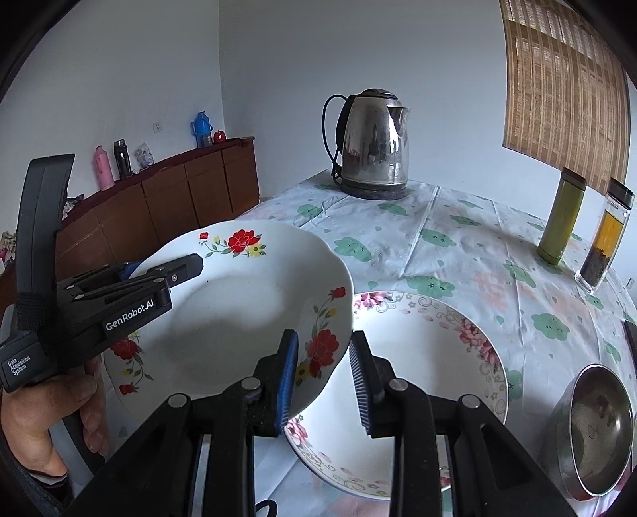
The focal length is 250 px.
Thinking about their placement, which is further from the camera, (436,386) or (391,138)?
(391,138)

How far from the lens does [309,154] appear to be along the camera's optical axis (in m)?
1.905

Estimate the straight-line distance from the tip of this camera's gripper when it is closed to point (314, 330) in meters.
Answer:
0.011

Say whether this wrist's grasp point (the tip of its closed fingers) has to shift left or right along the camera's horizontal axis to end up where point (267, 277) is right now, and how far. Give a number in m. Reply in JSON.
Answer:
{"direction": "left", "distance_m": 0.043}

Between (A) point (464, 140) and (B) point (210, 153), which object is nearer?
(A) point (464, 140)

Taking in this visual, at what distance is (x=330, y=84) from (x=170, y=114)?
4.766ft

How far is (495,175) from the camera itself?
124.6cm

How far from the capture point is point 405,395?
6.9cm

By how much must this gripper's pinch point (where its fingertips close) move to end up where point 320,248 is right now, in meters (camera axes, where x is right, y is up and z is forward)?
(-0.002, 0.054, 0.040)

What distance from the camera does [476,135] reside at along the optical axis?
117.2 centimetres

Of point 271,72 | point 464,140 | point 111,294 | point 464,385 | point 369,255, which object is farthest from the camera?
point 271,72

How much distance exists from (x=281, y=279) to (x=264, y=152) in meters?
2.313

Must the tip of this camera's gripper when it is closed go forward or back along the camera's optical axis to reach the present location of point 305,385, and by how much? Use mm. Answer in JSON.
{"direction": "back", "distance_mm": 18}

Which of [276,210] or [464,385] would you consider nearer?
[464,385]

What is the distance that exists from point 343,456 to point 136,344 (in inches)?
6.33

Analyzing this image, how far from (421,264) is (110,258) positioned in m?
1.839

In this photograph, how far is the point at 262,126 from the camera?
1.945 meters

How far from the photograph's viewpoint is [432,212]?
449 millimetres

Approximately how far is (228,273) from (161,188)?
1.784 meters

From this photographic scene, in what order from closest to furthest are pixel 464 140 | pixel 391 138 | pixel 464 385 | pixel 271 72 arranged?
pixel 464 385
pixel 391 138
pixel 464 140
pixel 271 72

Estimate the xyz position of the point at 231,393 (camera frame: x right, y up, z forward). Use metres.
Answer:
(-0.029, -0.039, 0.069)

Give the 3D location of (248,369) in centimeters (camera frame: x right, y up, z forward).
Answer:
(-4.4, -5.8, 13.6)

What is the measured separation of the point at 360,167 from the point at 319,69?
1.618m

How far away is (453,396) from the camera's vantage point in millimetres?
159

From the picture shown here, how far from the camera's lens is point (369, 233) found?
1.250ft

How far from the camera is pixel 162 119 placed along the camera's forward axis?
1516mm

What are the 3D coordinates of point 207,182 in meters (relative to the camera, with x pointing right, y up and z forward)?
(-0.963, 0.773, 1.811)
